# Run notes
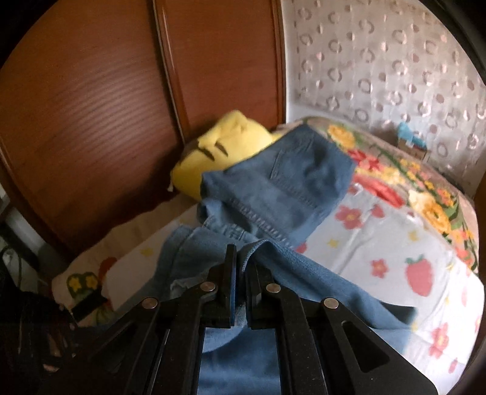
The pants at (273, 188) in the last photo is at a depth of 26.8 centimetres.
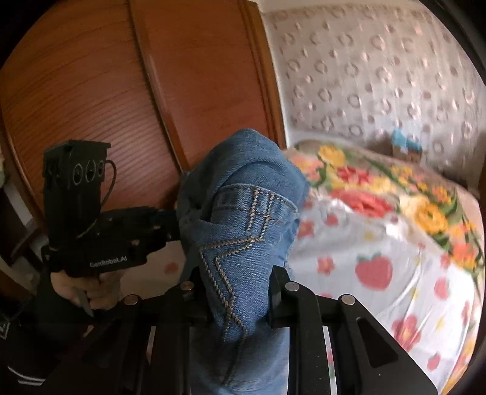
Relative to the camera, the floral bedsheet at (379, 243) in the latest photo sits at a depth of 27.4 centimetres.
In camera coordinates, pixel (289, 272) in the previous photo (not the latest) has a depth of 12.2 centimetres.
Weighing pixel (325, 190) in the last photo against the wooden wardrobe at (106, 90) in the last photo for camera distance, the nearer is the wooden wardrobe at (106, 90) in the last photo.
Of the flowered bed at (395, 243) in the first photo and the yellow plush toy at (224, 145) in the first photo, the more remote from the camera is the yellow plush toy.
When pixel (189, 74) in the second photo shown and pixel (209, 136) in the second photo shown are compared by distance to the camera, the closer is pixel (189, 74) in the second photo shown.
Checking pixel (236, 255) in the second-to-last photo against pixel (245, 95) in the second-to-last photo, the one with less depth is pixel (236, 255) in the second-to-last photo.
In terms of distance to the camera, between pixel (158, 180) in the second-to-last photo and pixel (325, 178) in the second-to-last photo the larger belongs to pixel (158, 180) in the second-to-last photo.
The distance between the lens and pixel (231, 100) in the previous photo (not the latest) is 79.5 centimetres.
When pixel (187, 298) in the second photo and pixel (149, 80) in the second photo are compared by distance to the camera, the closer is pixel (187, 298) in the second photo.
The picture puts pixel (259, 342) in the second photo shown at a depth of 7.3 centimetres.
